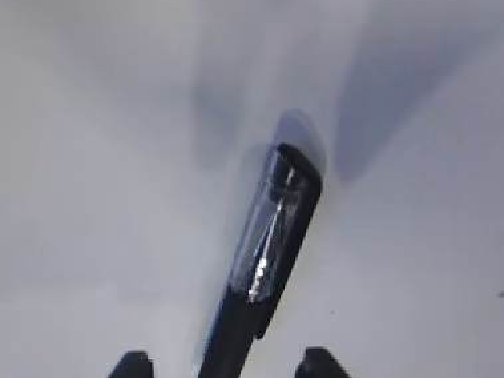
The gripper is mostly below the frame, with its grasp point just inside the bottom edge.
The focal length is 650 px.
Question: Measure how far the pen sits above or below the gripper's centerline in the wrist view. (in meters) Tell me briefly.
Answer: The pen is 0.025 m up.

Question: Does the end effector need a leftward or rightward shift to align with the pen? Tell me briefly.
Answer: It's right for the pen.

Question: How far must I push the gripper forward so the fingertips line up with the pen in meters? Tell me briefly.
Answer: Looks like 0.032 m.

